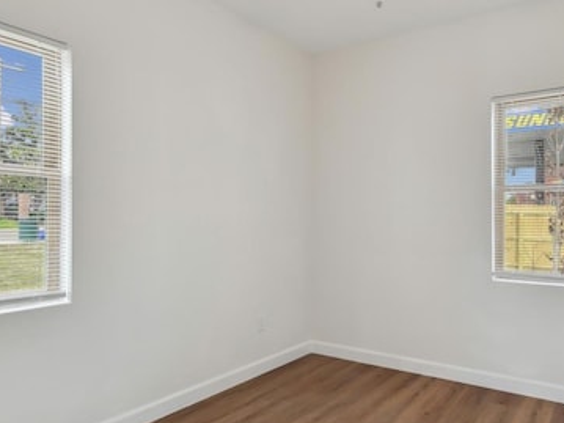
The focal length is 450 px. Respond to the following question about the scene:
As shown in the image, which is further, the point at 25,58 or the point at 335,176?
the point at 335,176

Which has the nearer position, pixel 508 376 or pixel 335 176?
pixel 508 376

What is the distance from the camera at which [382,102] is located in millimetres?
3918

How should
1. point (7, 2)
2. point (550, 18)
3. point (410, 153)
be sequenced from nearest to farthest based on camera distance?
point (7, 2) → point (550, 18) → point (410, 153)

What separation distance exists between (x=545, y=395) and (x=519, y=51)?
2503 millimetres

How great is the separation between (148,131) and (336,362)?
2535 mm

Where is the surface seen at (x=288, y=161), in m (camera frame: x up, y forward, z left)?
(0.45, 4.08, -0.07)

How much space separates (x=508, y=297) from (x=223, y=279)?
84.5 inches

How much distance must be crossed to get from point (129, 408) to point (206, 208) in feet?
4.60

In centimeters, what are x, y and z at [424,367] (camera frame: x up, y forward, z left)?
(-130, 358, -120)

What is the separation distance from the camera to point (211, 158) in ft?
11.0

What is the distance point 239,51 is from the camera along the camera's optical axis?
11.9ft

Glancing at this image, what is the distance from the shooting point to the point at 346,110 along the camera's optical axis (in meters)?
4.16

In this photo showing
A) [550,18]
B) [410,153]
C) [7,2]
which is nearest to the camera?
[7,2]

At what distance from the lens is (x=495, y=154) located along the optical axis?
333 cm

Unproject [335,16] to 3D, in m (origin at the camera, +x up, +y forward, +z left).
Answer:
(1.52, 3.56, -0.43)

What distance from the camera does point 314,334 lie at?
14.0 feet

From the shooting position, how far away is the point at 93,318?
2.60 m

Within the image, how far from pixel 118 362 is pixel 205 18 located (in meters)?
2.41

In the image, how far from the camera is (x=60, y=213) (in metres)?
2.53

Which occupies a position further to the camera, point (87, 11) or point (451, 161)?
point (451, 161)

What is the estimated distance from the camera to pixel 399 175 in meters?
3.79

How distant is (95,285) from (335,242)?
2227 mm
